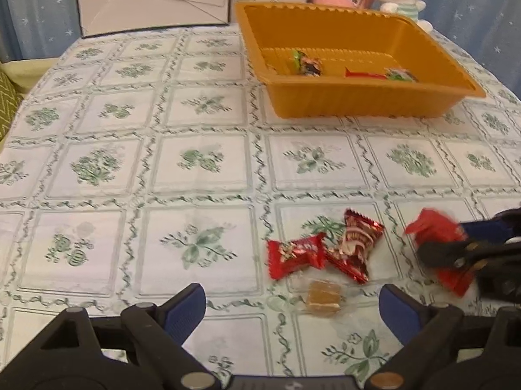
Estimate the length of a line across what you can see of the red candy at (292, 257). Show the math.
Actual size ≈ 3.7 cm
Edges: (268, 261), (325, 252)
Size in the image = sqrt((325 - 268)^2 + (261 - 252)^2) = 58 px
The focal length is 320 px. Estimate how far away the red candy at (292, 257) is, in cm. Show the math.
Distance from the camera = focal length * actual size / size in the image = 320 * 3.7 / 58 = 20.4 cm
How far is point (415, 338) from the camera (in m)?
0.076
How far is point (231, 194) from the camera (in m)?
0.250
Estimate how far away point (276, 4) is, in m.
0.371
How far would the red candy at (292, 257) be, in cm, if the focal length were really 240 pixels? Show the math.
Distance from the camera = focal length * actual size / size in the image = 240 * 3.7 / 58 = 15.3 cm
